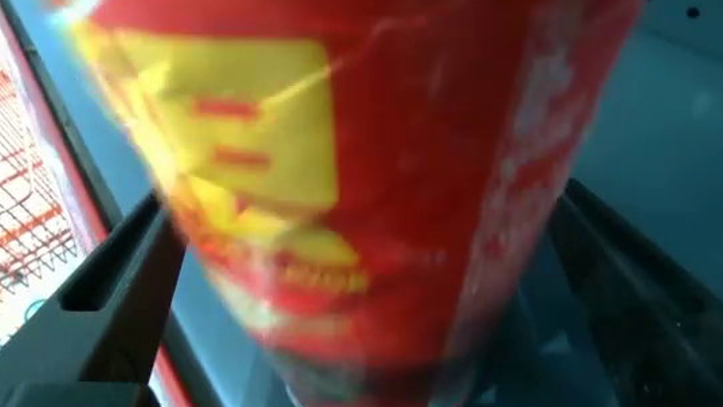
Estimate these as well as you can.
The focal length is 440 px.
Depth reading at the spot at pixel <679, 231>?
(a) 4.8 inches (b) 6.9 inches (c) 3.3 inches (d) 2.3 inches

(b) 6.9 inches

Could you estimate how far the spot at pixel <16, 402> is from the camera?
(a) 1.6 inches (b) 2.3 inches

(b) 2.3 inches

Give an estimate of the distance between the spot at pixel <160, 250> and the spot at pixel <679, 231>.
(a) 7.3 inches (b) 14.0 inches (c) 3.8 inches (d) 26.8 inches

(a) 7.3 inches

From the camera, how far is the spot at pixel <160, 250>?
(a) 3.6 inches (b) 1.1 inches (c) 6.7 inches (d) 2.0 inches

(a) 3.6 inches

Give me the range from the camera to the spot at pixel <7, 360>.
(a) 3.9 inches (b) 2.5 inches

(b) 2.5 inches

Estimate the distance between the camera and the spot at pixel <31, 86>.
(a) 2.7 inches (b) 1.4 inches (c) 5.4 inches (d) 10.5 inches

(d) 10.5 inches

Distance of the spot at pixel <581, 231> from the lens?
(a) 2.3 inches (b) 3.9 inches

(b) 3.9 inches

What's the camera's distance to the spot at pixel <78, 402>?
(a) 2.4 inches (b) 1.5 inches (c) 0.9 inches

(a) 2.4 inches

